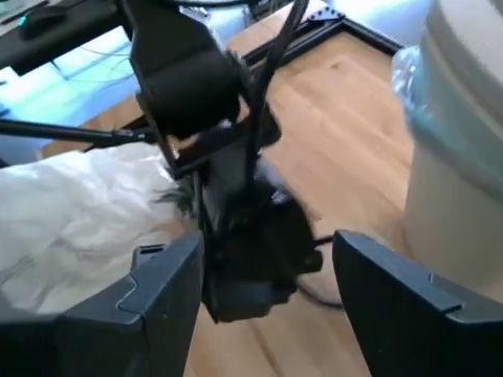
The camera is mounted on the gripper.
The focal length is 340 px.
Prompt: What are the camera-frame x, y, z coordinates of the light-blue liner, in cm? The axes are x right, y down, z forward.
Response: (13.7, -9.5, 27.5)

